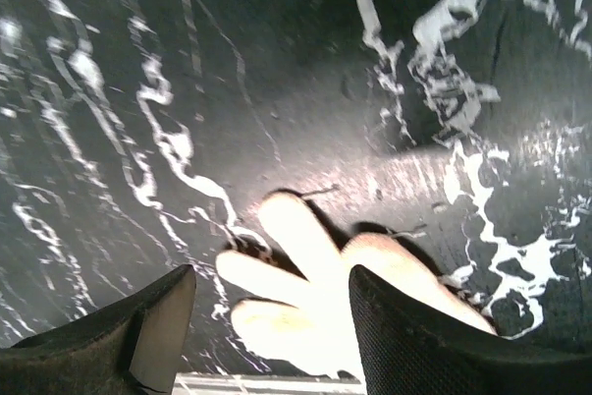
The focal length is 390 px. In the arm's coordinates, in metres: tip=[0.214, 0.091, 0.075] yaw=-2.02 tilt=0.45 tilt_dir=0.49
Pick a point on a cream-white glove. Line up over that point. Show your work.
Cream-white glove: pixel (302, 325)
Where the gripper would land: (318, 195)
Error right in the image ≈ -0.002 m
Error up in the image ≈ -0.093 m
Image right, in the arm's axes = (cos(yaw), sin(yaw)) = (cos(-2.02), sin(-2.02)) = (-0.434, -0.901)
Image up, in the arm's axes = (-sin(yaw), cos(yaw)) = (0.901, -0.434)
Move = error right * image right + error up * image up = -0.002 * (-0.434, -0.901) + (-0.093) * (0.901, -0.434) = (-0.083, 0.042) m
Target = tip + move = (0.214, 0.091) + (-0.083, 0.042) = (0.131, 0.133) m
Distance to move = sqrt((-0.083)^2 + 0.042^2) = 0.093 m
Already lined up (within 0.02 m)? 0.093 >= 0.02, so no
